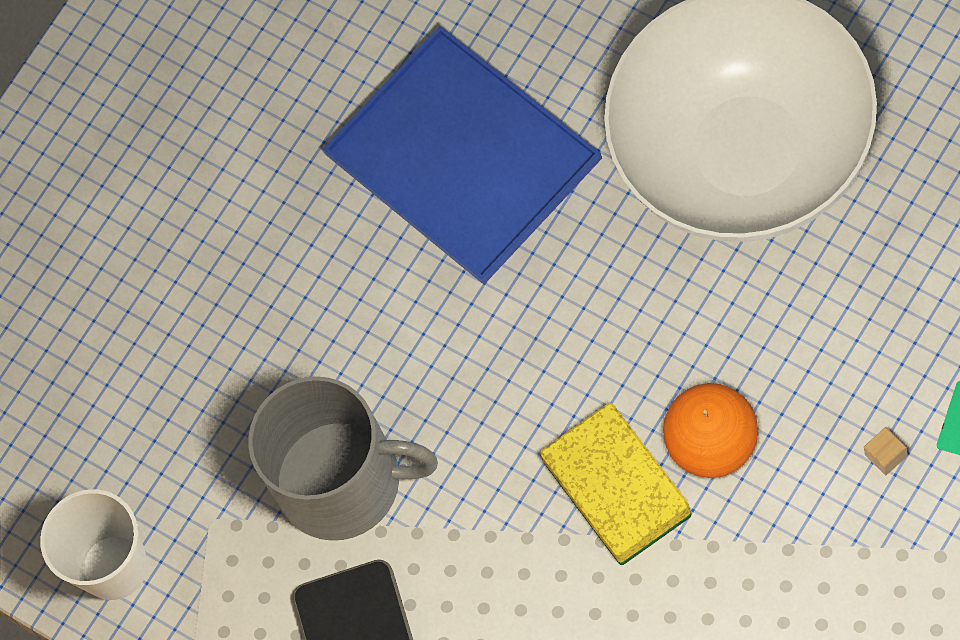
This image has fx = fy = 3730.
Q1. Where along the depth axis is the sponge at (616, 483), counting from the camera? Use m. Tell me briefly.
A1. 2.67 meters.

Q2. How far from the camera would you say the surface at (451, 235) is? Use m. Tell me briefly.
A2. The surface at (451, 235) sits about 2.78 meters away.

Q3. I'd like the distance from the camera to the tray at (462, 154). Use m. Tell me briefly.
A3. It's roughly 2.80 meters from the lens.

Q4. Range to the mug at (329, 458)? Use m. Tell me briefly.
A4. Looks like 2.73 meters.

Q5. From where this photo was taken, how far away is the bowl at (740, 116)? Use m. Tell me briefly.
A5. The bowl at (740, 116) sits about 2.78 meters away.

Q6. I'd like to know the distance between the tray at (462, 154) and the mug at (329, 458). Use m. Tell me briefly.
A6. Straight line: 0.26 meters.

